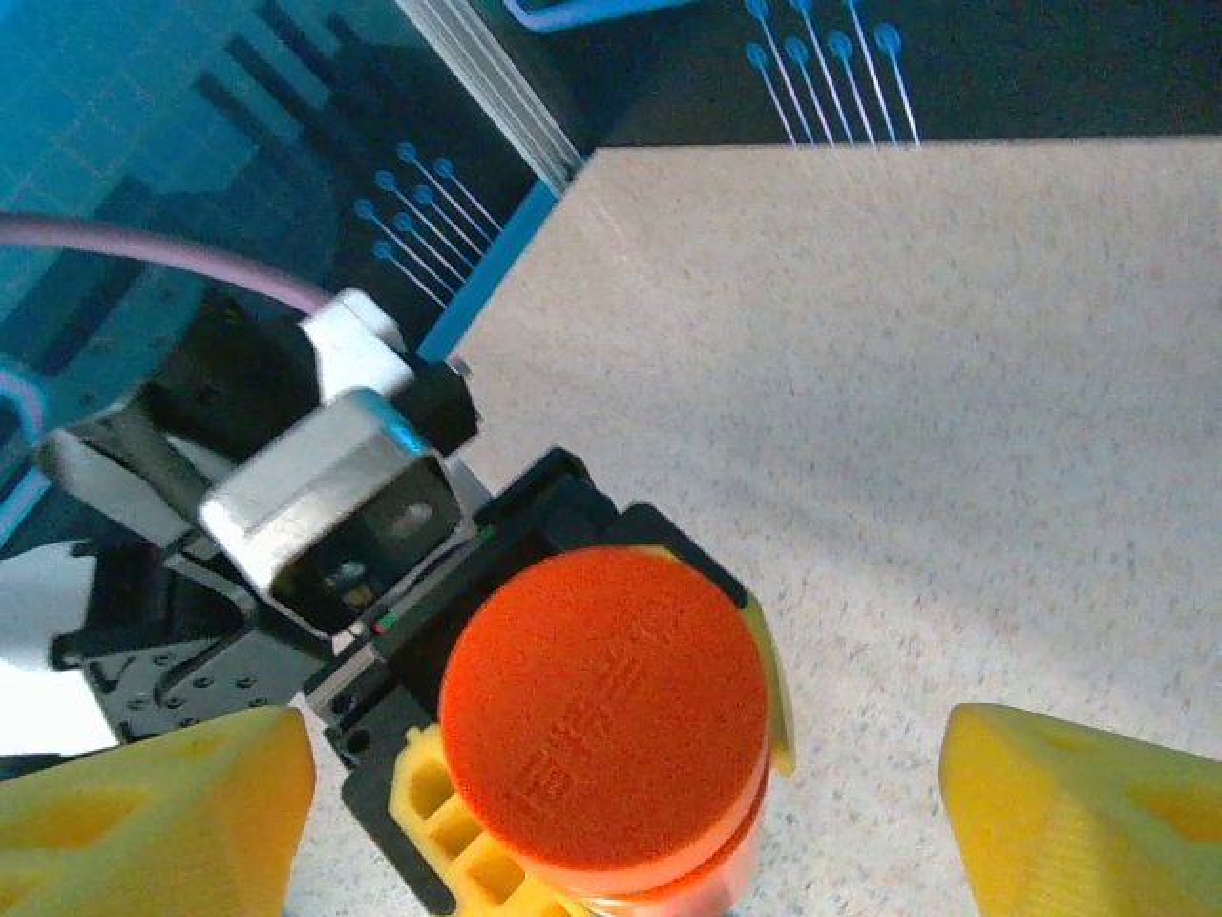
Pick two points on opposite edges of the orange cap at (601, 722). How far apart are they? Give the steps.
Physical size ≈ 4.6 cm
Edge pixels: (442, 722), (766, 722)
Size in pixels = 766 − 442 = 324 px
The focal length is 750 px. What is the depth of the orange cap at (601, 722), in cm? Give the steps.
Distance = focal length × physical size / size in pixels = 750 × 4.6 / 324 = 10.6 cm
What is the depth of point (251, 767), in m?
0.08
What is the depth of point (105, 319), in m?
0.62
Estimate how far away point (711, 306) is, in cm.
58.4
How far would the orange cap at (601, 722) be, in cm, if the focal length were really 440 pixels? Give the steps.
Distance = focal length × physical size / size in pixels = 440 × 4.6 / 324 = 6.2 cm
